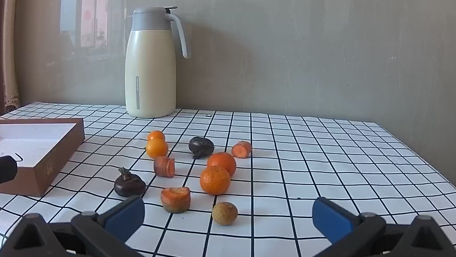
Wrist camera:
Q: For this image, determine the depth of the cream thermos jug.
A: 56.6 cm
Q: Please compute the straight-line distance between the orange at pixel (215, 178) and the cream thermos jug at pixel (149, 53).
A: 38.4 cm
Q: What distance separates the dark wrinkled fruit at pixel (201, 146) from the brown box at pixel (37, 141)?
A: 35.3 cm
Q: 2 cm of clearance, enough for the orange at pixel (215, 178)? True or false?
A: false
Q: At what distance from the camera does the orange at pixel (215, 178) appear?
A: 32.4 cm
